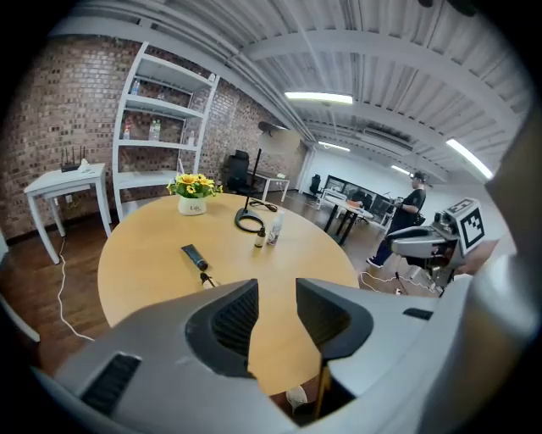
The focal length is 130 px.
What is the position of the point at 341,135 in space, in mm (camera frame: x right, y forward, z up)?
(2138, 3390, 2468)

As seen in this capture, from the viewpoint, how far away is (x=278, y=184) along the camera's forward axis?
4.51 m

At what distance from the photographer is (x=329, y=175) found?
16.915 feet

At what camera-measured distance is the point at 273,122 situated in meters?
3.16

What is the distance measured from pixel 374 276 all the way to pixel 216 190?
247.0 centimetres

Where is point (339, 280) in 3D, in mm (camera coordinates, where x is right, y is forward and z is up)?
(234, 399, -240)

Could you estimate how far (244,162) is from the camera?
2.44 metres

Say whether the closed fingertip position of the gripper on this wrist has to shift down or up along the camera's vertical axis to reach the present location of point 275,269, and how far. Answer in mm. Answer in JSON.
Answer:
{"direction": "down", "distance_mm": 125}

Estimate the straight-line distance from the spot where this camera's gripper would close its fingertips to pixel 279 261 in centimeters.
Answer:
33.3

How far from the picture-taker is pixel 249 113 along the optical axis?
2.38 m

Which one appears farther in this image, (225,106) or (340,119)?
(340,119)

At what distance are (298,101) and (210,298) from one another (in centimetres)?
372.8

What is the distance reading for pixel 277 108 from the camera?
2.87m

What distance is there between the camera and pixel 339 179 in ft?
16.33

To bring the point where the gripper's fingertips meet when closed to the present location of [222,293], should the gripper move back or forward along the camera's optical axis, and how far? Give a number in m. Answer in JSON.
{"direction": "back", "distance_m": 0.039}

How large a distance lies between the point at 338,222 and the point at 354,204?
126.0 centimetres

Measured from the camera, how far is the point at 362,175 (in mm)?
4461

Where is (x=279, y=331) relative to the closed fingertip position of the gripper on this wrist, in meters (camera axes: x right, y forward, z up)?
(0.003, 0.103, -0.195)

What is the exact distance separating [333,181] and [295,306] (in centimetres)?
570.2

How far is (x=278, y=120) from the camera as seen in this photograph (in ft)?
10.67

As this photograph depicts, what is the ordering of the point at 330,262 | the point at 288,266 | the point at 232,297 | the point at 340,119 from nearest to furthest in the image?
the point at 232,297, the point at 288,266, the point at 330,262, the point at 340,119

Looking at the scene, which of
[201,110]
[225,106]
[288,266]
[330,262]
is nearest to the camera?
[288,266]

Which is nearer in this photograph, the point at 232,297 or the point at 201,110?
the point at 232,297

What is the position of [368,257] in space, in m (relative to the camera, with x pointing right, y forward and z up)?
(1.928, 2.175, -0.896)

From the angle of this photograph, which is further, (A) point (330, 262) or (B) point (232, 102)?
(B) point (232, 102)

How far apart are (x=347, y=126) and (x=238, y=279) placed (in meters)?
4.47

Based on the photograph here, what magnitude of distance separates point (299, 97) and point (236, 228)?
103.14 inches
